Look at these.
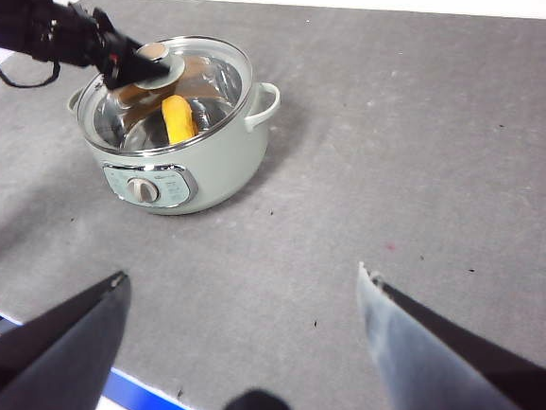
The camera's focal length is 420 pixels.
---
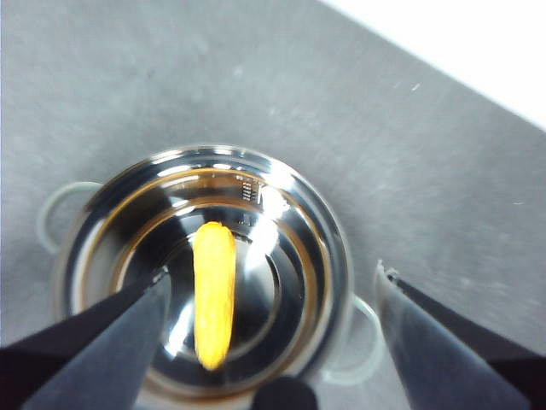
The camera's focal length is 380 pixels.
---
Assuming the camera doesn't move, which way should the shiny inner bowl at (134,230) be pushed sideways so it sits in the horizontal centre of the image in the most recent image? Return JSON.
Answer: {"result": "right"}
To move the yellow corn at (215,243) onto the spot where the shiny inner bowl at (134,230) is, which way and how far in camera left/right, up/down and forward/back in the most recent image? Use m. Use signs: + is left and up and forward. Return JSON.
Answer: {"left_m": 0.069, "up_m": 0.013, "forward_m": -0.016}
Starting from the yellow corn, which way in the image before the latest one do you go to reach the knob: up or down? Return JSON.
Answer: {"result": "down"}
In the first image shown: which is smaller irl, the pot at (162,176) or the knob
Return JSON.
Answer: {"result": "knob"}
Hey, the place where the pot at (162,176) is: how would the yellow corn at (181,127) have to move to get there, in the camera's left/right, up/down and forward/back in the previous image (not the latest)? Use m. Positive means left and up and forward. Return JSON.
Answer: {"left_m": 0.008, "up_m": -0.073, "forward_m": -0.089}
